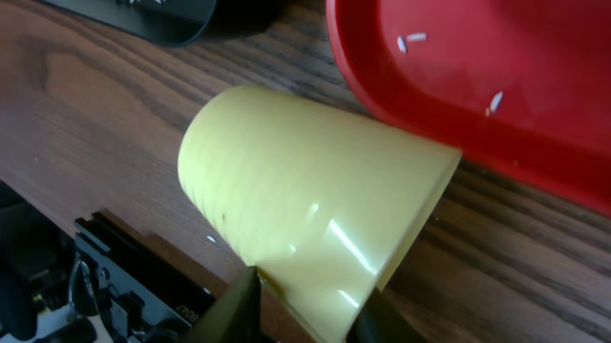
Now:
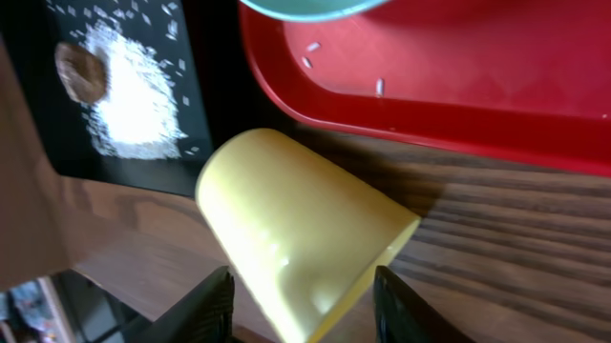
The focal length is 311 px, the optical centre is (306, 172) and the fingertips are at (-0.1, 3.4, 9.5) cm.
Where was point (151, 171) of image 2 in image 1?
[91, 9]
